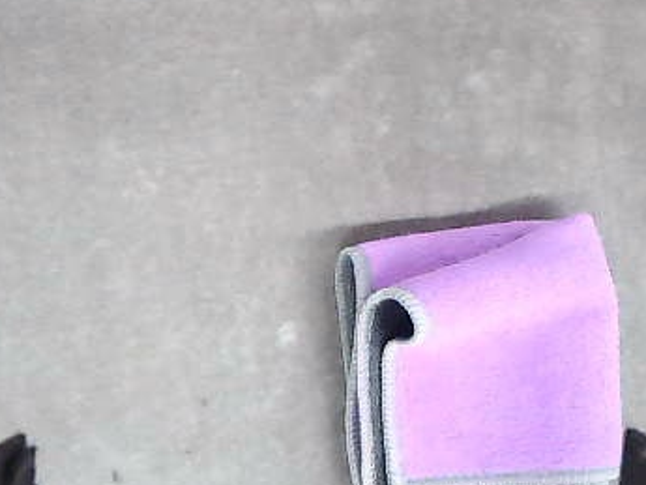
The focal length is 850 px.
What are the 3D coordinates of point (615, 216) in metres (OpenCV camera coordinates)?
(0.141, -0.013, 0.412)

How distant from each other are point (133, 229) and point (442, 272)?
0.124 m

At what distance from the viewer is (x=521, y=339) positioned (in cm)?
37.5

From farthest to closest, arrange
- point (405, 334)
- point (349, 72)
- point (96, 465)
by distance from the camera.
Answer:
point (349, 72) > point (405, 334) > point (96, 465)

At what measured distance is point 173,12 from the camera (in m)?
0.348

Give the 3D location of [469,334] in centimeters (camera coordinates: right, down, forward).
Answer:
(6.0, 3.8, 35.1)

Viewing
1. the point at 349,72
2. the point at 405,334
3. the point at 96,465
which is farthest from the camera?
the point at 349,72

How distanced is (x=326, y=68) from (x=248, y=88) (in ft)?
0.121

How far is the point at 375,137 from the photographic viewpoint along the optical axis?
37.4cm

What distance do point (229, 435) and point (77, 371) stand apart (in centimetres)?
6.5

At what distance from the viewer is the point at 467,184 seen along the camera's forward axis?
38.7cm

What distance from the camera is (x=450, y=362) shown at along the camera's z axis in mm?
361

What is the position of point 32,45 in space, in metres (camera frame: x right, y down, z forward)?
(-0.111, -0.075, 0.329)

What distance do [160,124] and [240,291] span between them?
0.075 meters

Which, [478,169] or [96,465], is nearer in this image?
[96,465]

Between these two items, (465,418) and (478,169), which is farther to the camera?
(478,169)

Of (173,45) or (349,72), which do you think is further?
(349,72)

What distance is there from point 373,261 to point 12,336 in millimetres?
142

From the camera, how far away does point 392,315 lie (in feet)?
1.119

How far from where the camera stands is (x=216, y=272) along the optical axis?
347 millimetres

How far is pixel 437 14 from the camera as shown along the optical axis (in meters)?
0.388

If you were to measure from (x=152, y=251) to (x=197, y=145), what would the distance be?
0.047 meters

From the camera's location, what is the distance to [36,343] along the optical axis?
323 millimetres
